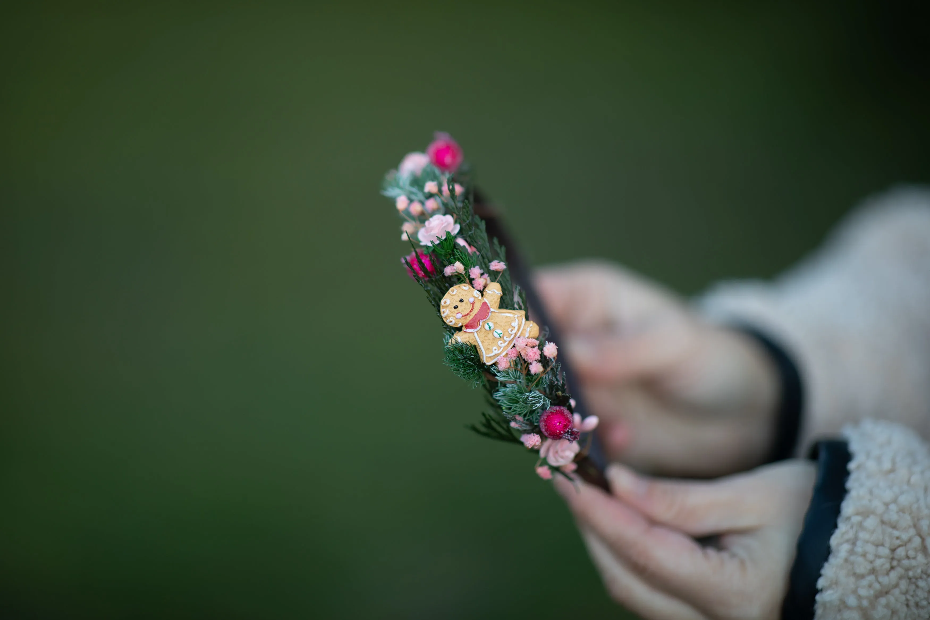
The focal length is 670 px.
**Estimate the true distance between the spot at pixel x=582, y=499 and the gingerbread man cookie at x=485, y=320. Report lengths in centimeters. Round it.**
12

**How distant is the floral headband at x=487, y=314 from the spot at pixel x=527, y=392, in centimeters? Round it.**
3

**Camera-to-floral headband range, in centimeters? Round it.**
24

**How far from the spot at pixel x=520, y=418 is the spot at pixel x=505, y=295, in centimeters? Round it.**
5

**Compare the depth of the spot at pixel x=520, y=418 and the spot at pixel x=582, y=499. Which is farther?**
spot at pixel x=582, y=499

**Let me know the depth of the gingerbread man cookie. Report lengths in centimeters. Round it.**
24

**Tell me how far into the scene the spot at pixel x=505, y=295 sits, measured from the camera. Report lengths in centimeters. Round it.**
25

